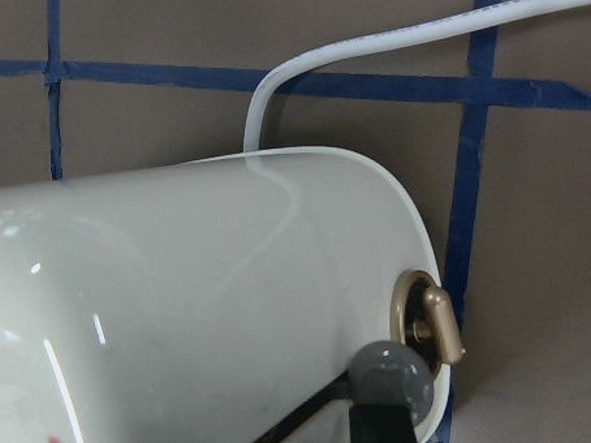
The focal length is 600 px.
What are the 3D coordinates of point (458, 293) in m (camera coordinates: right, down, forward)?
(0.065, 0.029, 0.237)

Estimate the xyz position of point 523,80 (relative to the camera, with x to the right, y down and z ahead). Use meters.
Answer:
(0.082, -0.051, 0.211)

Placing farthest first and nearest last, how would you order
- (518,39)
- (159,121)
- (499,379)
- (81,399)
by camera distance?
1. (159,121)
2. (499,379)
3. (518,39)
4. (81,399)

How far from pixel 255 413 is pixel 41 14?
0.297 m

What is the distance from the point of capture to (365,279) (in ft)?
0.590

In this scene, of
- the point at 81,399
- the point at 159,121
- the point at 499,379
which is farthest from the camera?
the point at 159,121

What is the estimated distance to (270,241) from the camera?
0.514 ft

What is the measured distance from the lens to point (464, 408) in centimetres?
24.3

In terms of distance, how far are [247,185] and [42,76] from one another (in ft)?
0.777

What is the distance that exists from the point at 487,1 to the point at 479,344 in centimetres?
13.1

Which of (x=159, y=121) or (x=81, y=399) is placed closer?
(x=81, y=399)

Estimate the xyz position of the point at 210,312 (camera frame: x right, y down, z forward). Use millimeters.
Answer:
(-19, 20, 134)

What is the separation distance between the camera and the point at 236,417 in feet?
0.423

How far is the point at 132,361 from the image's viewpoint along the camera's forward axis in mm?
118

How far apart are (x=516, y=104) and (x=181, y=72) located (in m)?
0.162

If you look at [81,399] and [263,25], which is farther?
[263,25]

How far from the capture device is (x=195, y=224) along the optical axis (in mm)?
146

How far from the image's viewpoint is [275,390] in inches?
5.48

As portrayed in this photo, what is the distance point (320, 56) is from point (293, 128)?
0.114 feet

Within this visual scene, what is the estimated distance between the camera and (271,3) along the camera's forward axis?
10.40 inches

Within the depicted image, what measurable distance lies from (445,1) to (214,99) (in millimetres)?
119

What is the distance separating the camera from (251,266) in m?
0.148

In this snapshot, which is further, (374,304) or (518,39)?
(518,39)
